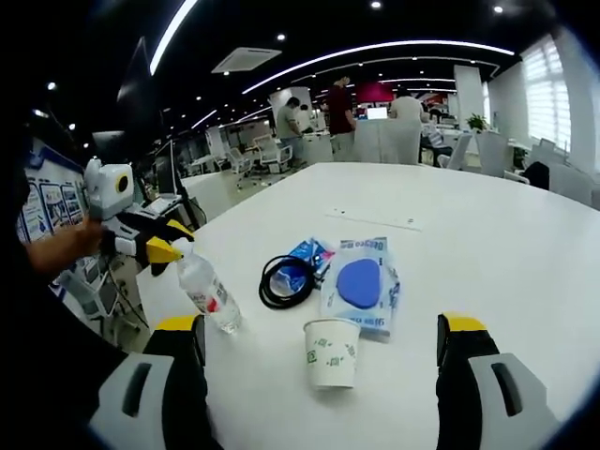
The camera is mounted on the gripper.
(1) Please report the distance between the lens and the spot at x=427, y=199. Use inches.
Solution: 23.9 inches
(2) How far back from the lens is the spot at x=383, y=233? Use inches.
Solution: 19.1 inches
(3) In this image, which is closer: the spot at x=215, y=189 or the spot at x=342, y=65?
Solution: the spot at x=215, y=189
